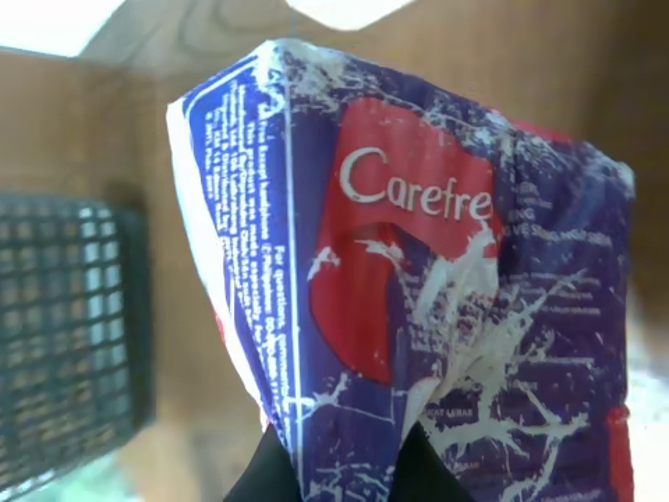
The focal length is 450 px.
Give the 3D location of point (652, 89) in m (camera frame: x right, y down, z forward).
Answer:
(0.119, -0.060, 0.167)

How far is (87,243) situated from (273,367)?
56.2cm

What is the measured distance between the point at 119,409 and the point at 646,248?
642mm

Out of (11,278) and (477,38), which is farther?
(11,278)

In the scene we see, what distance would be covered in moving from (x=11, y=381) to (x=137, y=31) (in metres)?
0.441

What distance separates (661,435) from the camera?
17.7 centimetres

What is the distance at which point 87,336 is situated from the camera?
563mm

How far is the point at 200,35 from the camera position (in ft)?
1.417

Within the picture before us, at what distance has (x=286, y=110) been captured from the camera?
7.0cm

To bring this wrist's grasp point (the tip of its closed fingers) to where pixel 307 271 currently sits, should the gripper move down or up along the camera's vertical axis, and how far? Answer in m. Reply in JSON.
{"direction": "up", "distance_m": 0.031}

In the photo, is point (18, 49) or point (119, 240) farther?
point (18, 49)

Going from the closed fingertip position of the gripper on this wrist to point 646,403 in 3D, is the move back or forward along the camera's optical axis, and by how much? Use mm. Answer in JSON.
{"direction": "forward", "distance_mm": 84}

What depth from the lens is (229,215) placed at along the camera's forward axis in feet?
0.242

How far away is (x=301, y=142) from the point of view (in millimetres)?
70

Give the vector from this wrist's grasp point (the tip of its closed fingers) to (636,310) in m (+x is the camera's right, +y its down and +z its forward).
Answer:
(0.121, -0.011, 0.084)

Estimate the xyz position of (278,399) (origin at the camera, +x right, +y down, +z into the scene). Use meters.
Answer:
(-0.008, 0.022, 0.068)

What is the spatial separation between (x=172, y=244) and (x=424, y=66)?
391 millimetres

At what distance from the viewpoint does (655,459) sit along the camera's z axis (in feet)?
0.586

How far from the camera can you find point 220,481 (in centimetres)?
50.4

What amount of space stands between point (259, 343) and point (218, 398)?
453mm

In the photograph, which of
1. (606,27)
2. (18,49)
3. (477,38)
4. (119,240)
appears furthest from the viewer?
(18,49)

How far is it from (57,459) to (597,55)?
2.223ft

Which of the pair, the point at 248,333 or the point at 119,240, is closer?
the point at 248,333

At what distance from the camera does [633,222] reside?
17.7 cm

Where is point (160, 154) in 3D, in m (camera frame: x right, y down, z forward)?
(-0.206, -0.115, 0.533)

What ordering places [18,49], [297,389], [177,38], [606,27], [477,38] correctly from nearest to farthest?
[297,389]
[606,27]
[477,38]
[177,38]
[18,49]

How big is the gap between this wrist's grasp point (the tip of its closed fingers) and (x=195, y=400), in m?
0.489
